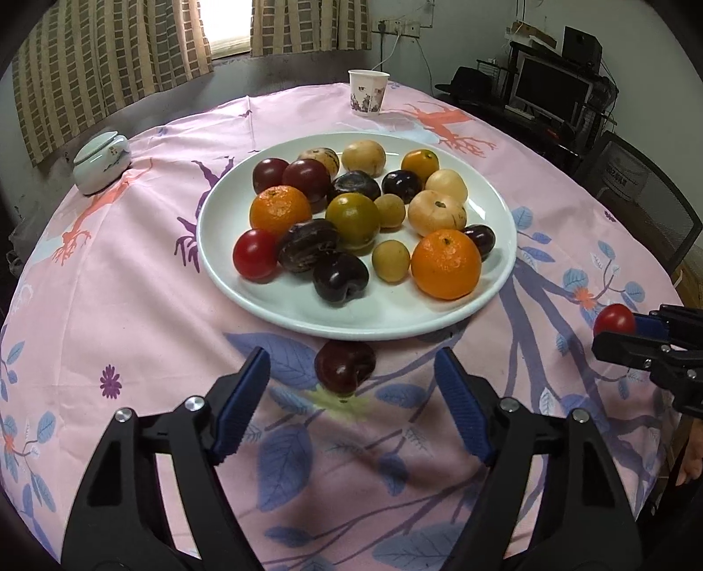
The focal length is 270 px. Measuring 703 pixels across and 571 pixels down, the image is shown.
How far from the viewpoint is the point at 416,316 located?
0.16m

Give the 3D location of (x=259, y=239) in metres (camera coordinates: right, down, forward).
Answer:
(-0.058, -0.025, 0.163)

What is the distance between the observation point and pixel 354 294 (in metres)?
0.17

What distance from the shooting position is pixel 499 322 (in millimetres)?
168

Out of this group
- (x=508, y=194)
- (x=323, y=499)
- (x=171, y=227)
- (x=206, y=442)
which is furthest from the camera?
(x=508, y=194)

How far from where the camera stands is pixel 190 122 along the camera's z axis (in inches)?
17.83

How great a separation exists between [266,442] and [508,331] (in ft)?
0.55

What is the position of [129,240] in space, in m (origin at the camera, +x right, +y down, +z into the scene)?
(-0.240, -0.041, 0.216)

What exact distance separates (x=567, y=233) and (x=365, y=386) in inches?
10.72

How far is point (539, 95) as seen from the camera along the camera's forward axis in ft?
2.97

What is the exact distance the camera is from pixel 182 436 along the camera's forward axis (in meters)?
0.05

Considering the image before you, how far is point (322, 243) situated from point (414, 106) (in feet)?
1.50

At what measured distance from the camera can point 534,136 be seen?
2.442 feet

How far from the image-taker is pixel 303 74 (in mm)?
871

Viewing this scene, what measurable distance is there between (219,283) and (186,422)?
0.09 m

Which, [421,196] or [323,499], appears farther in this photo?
[421,196]

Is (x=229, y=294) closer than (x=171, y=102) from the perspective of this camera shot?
Yes

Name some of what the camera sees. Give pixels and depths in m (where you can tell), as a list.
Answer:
- white plate (389,311): 0.165 m
- monitor (554,90)
- paper cup (368,92): 0.380 m
- dark cherry (345,367): 0.129 m
- chair (646,198)
- small white lidded jar (101,163)
